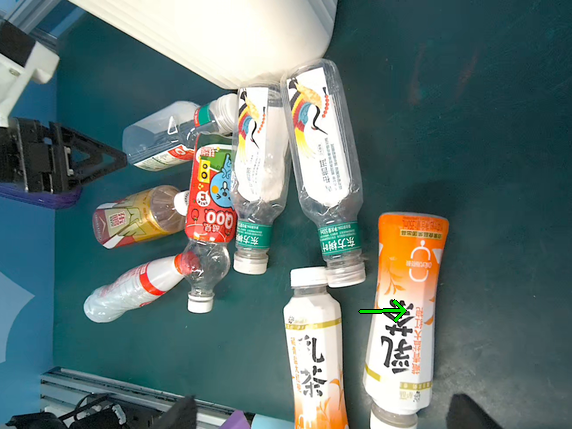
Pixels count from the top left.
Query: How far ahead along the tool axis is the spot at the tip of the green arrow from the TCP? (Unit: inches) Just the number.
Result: 5.2
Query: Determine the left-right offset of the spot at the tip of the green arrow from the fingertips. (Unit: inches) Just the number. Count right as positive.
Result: +2.9
